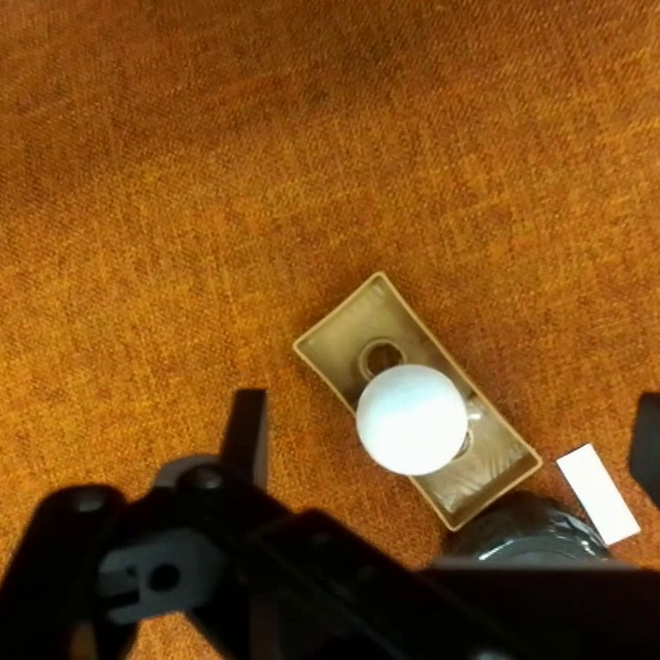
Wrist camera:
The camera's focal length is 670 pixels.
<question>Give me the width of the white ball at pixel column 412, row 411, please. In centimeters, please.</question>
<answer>3.6 cm</answer>
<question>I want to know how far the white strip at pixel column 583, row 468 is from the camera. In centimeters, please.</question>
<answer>24.7 cm</answer>
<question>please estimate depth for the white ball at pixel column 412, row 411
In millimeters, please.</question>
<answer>215 mm</answer>
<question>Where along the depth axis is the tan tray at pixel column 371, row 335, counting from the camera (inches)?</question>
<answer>9.6 in</answer>
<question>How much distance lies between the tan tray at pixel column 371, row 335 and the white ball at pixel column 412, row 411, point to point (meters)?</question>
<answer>0.039 m</answer>
